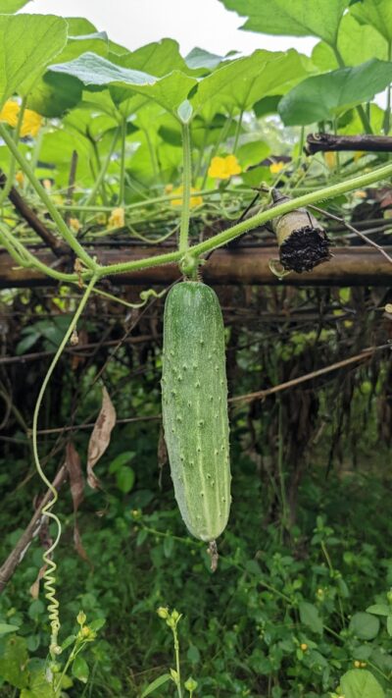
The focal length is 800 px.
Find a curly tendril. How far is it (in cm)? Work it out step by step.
Location: (47, 482)
Edges: (50, 653), (94, 276)
Apparent size = sqrt((94 - 50)**2 + (653 - 276)**2) = 380 px
Real size ~ 29.2 cm
Distance from the camera = focal length * real size / apparent size = 800 * 29.2 / 380 = 61.5 cm
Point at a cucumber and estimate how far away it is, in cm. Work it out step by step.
Location: (197, 406)
Edges: (189, 281), (205, 540)
Apparent size = sqrt((205 - 189)**2 + (540 - 281)**2) = 259 px
Real size ~ 17.5 cm
Distance from the camera = focal length * real size / apparent size = 800 * 17.5 / 259 = 54.1 cm
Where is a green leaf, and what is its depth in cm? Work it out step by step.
Location: (129, 80)
Edges: (50, 66), (188, 93)
Apparent size = sqrt((188 - 50)**2 + (93 - 66)**2) = 141 px
Real size ~ 9.7 cm
Distance from the camera = focal length * real size / apparent size = 800 * 9.7 / 141 = 55.0 cm
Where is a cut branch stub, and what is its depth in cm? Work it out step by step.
Location: (299, 238)
Edges: (275, 189), (313, 268)
Apparent size = sqrt((313 - 275)**2 + (268 - 189)**2) = 88 px
Real size ~ 5.4 cm
Distance from the camera = focal length * real size / apparent size = 800 * 5.4 / 88 = 49.1 cm
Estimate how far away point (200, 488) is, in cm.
53.5
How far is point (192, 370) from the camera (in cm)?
53.8
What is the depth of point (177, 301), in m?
0.547
